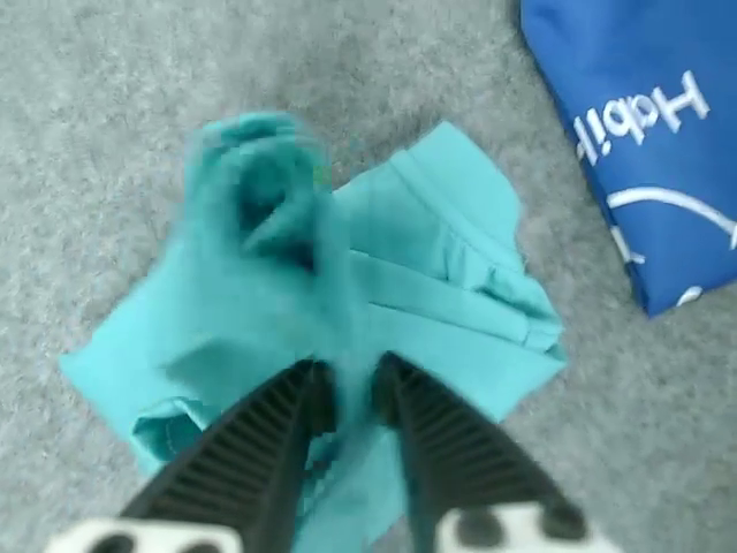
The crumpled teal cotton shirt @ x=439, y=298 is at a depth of 7 in.
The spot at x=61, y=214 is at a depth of 9 in.
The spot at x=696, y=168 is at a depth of 8 in.
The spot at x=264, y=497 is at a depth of 3 in.
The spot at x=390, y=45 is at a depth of 9 in.
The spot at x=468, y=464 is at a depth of 4 in.
